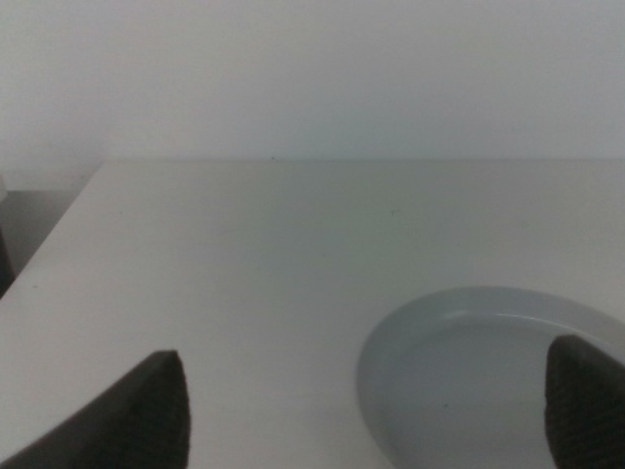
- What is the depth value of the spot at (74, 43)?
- Somewhere near 57.4 cm.
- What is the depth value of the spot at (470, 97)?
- Somewhere near 58.2 cm.
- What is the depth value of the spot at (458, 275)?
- Somewhere near 43.1 cm.
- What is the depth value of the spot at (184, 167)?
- Somewhere near 61.8 cm.
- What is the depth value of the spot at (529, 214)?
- Somewhere near 51.3 cm.
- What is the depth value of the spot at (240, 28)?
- Somewhere near 55.9 cm.
